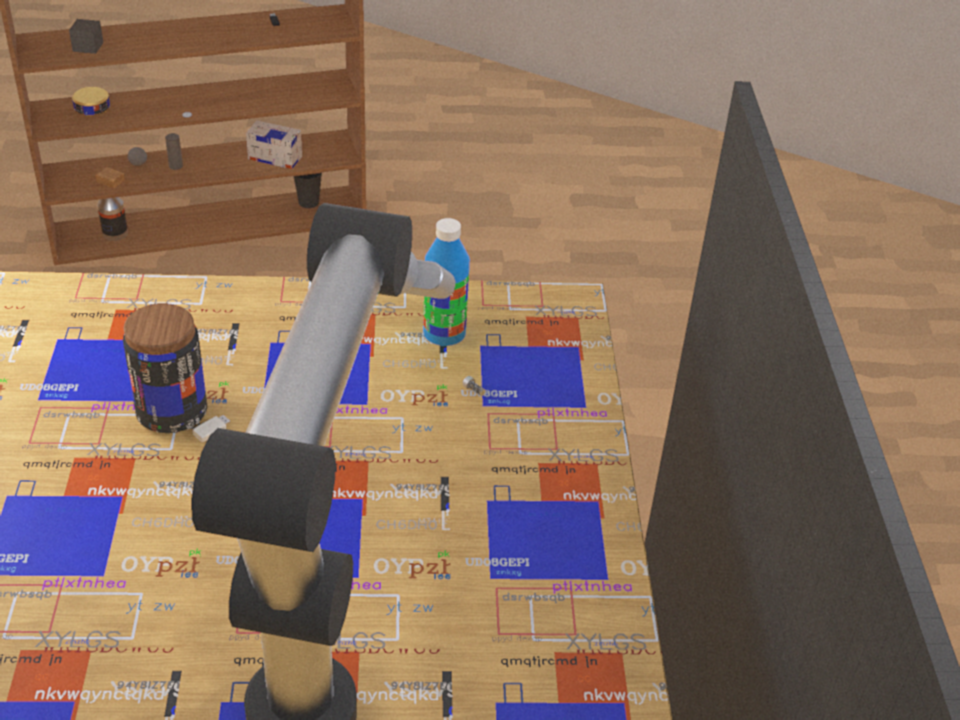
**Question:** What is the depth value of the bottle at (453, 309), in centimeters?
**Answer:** Around 169 cm.

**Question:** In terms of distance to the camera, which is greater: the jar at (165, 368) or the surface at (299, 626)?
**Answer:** The jar at (165, 368).

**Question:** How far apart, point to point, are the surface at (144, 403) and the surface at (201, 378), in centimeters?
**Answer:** Around 7 cm.

